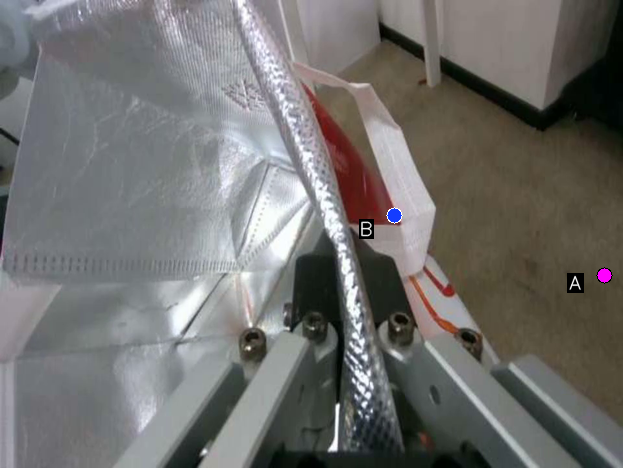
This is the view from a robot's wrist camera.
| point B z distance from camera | 18.6 cm |
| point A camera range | 70.7 cm |
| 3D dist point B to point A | 81.0 cm |
